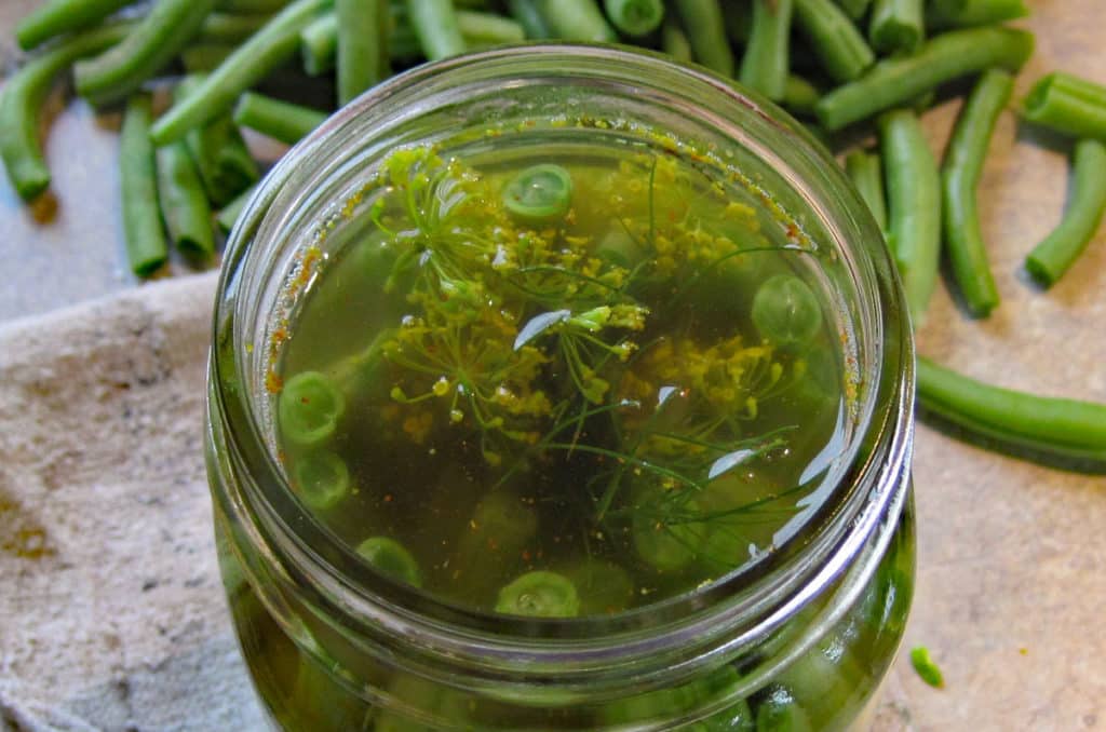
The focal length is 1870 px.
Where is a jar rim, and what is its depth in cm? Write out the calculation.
Location: (578, 629)
Edge pixels: (218, 320), (904, 486)
Apparent span = sqrt((904 - 218)^2 + (486 - 320)^2) = 706 px
True span: about 7.7 cm
Depth = focal length * true span / apparent span = 1870 * 7.7 / 706 = 20.4 cm
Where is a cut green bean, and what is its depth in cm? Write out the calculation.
Location: (966, 186)
Edge pixels: (968, 308), (987, 71)
Apparent span = sqrt((987 - 968)^2 + (308 - 71)^2) = 238 px
True span: about 4.4 cm
Depth = focal length * true span / apparent span = 1870 * 4.4 / 238 = 34.6 cm
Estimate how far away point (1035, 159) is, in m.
0.357
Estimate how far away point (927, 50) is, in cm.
35.3
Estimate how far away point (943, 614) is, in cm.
29.8
